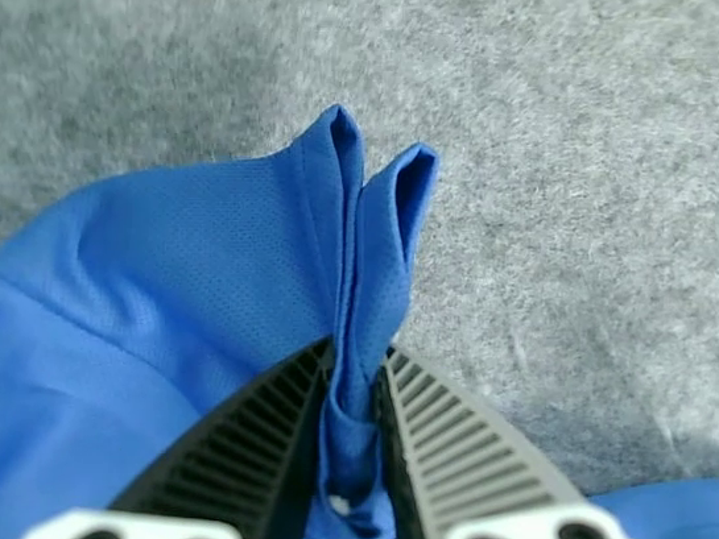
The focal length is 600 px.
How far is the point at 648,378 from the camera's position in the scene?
0.616ft

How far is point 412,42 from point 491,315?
3.29 inches

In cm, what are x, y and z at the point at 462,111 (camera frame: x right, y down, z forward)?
(3.0, -4.7, 17.6)

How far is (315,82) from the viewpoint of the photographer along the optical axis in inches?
6.92

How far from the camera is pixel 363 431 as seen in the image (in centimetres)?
11.6

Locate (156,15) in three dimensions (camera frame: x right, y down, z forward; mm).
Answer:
(-57, -72, 169)

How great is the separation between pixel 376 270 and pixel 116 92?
10.3 centimetres

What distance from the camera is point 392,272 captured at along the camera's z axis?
0.392 feet

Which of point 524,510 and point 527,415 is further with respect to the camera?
point 527,415

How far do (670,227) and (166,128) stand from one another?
0.151m

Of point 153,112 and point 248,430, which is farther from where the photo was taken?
point 153,112

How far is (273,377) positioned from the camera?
0.360 feet

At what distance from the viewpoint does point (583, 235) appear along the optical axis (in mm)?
176

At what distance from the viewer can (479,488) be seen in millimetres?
83

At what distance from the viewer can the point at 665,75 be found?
175mm

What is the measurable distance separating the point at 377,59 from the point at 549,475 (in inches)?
5.08

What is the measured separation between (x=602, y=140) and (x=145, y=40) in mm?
134

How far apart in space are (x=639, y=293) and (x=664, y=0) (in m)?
0.086

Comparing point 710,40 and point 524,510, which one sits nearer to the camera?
point 524,510

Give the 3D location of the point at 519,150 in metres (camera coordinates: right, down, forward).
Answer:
(0.047, -0.035, 0.176)

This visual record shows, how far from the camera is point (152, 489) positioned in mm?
81
